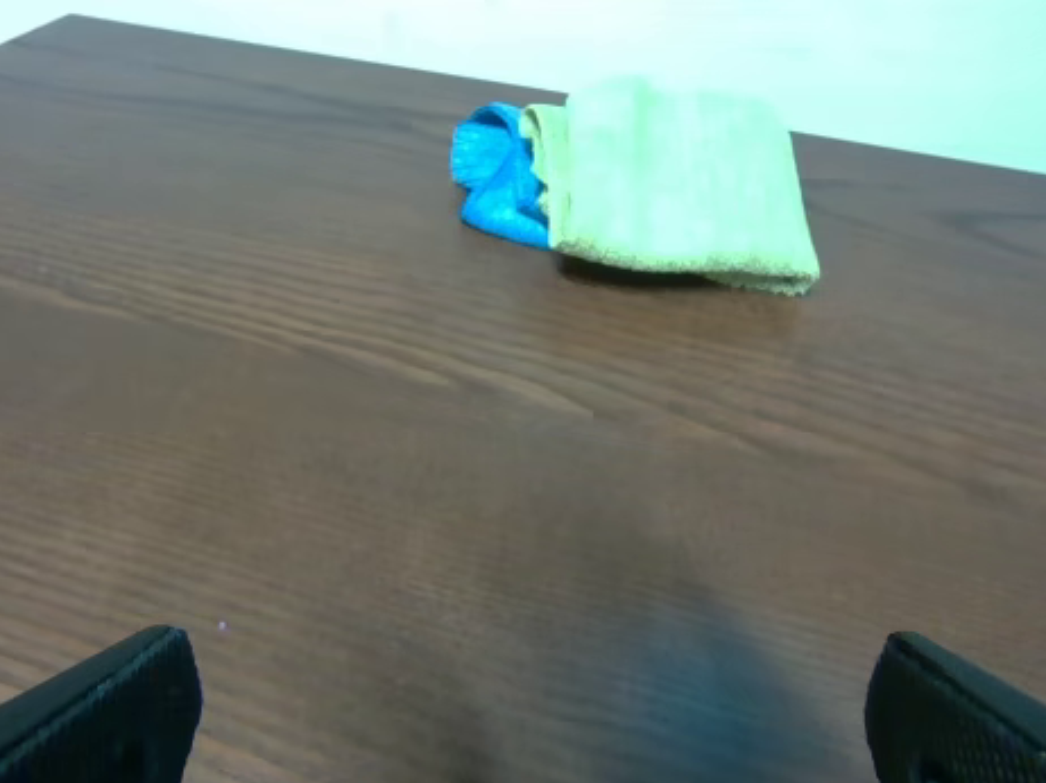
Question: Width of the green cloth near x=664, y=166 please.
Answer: roughly 14.3cm

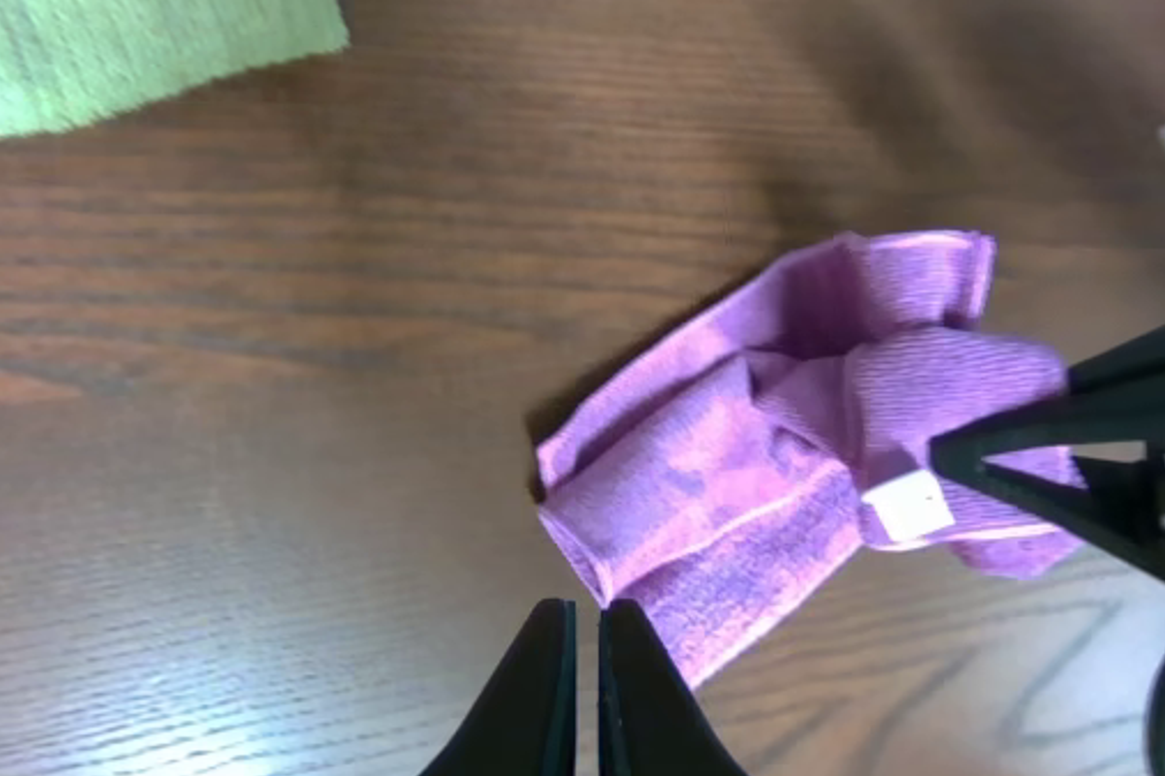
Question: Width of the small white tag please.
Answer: roughly 2.2cm

